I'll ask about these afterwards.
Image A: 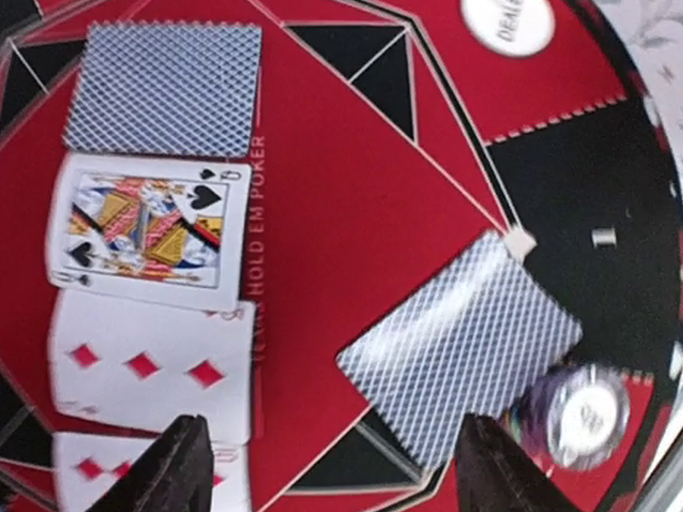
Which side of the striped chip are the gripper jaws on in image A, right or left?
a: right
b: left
b
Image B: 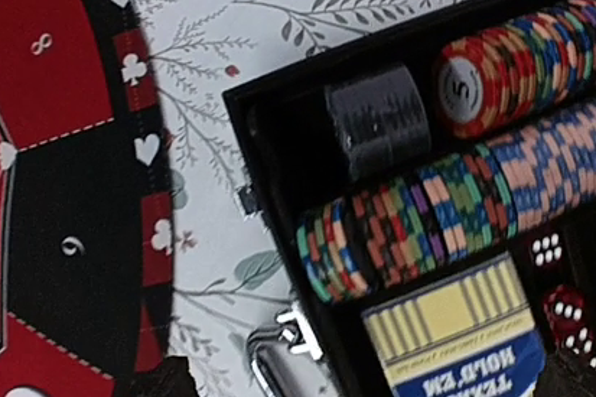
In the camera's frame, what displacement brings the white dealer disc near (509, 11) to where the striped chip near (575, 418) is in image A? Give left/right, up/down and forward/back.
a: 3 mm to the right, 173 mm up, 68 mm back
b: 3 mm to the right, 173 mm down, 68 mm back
b
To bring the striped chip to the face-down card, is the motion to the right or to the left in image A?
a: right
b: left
b
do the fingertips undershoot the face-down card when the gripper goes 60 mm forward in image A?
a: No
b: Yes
b
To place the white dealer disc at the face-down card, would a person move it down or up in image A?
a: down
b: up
a
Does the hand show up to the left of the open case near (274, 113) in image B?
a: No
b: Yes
a
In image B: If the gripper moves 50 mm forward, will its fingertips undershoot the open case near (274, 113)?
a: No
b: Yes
b
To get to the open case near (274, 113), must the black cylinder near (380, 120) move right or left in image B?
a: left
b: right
a
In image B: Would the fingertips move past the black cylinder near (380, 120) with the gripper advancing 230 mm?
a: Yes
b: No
a
